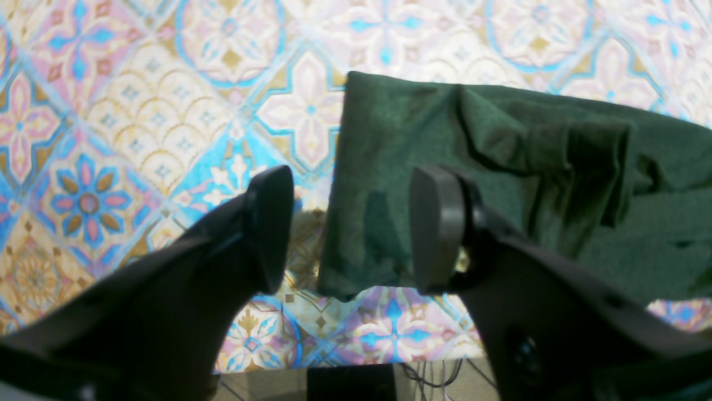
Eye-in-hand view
What's the camera's distance to the spot at 236,15? I need it in centimeters. Digits only. Answer: 24.2
In this picture, how far from the camera is the spot at 317,16? I need it in centimeters. Digits only. Answer: 24.4
What is the distance between the camera and the spot at 505,143? I need it in centimeters. Digits only. Answer: 23.4
